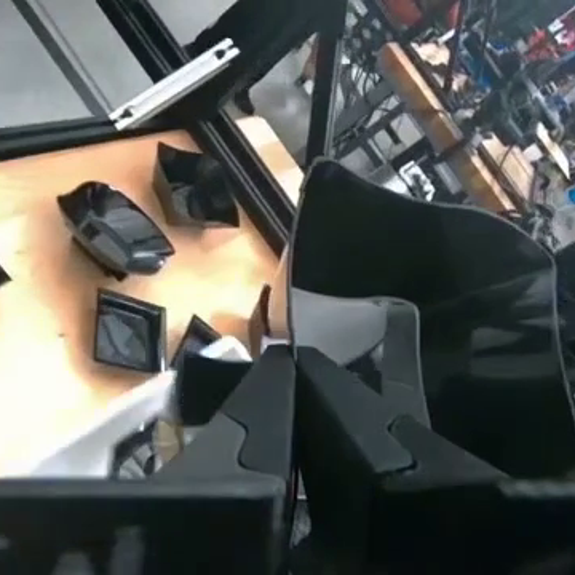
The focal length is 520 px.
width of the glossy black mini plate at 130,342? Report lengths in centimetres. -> 5.7 cm.
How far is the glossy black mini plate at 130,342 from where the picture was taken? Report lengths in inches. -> 15.7 in.
